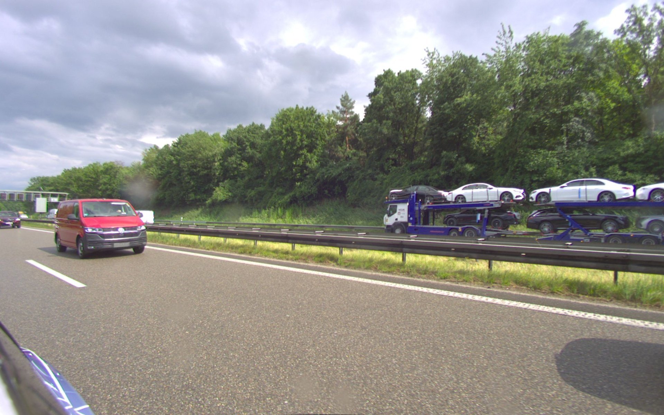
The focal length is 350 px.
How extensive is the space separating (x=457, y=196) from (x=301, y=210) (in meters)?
27.6

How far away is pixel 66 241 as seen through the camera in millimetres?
12093

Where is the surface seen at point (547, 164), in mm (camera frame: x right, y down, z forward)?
(18834, -3485, 29389)

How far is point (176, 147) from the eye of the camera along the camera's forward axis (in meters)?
72.9

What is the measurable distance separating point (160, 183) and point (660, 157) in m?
81.0

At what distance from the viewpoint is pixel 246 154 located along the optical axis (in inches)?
2529

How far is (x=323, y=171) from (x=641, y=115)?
35012mm

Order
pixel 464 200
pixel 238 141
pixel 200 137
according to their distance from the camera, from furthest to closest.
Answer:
pixel 200 137
pixel 238 141
pixel 464 200

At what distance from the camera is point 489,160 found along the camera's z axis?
36.1 meters

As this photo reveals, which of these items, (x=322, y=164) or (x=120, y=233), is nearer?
(x=120, y=233)

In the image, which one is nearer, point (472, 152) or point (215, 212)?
point (472, 152)

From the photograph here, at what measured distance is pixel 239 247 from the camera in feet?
39.8

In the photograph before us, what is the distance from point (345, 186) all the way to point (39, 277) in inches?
1703

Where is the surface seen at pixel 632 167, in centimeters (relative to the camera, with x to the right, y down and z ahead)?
(2271, -282, 2564)

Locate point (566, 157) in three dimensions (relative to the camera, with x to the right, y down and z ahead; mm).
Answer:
(20414, -4004, 29322)

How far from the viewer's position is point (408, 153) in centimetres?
4454

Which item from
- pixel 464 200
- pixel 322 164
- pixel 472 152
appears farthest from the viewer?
pixel 322 164

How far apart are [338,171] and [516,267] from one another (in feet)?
126

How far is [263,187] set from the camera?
5616 centimetres

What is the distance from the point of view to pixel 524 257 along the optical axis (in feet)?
20.9

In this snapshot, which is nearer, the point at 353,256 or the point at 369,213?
the point at 353,256

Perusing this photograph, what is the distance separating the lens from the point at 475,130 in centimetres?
3848

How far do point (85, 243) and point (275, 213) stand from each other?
1548 inches
